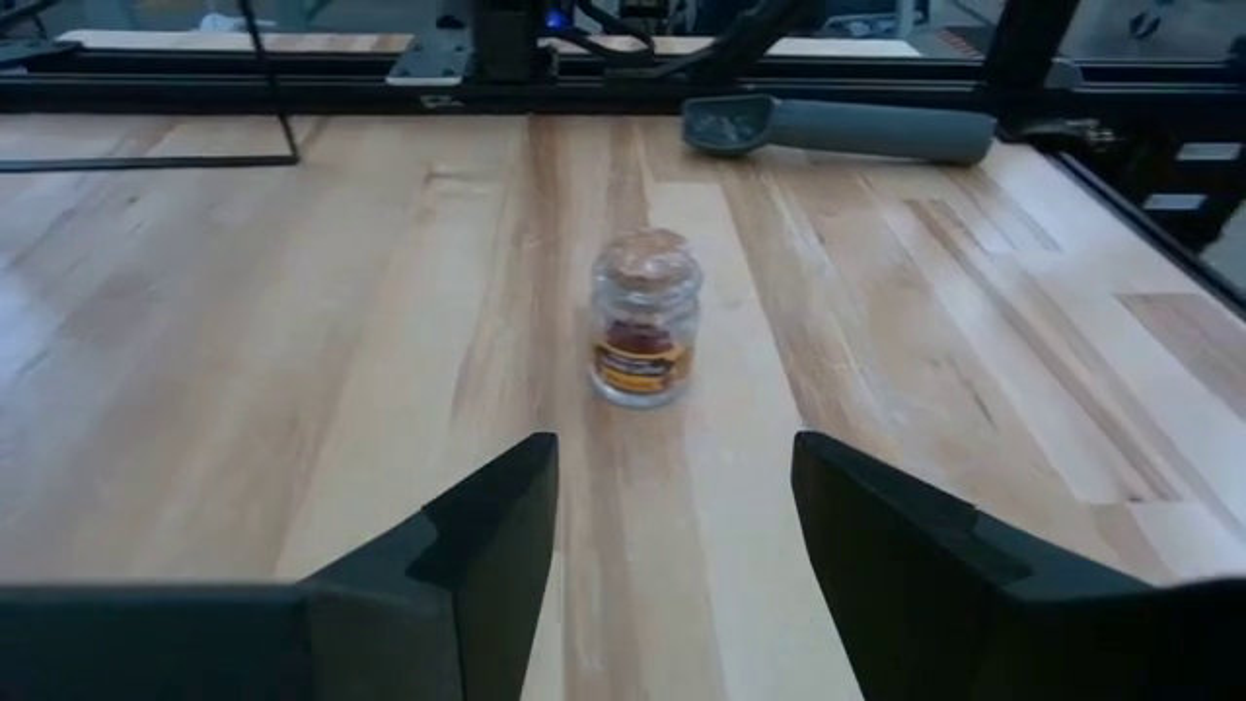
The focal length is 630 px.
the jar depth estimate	8 inches.
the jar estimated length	3 inches.
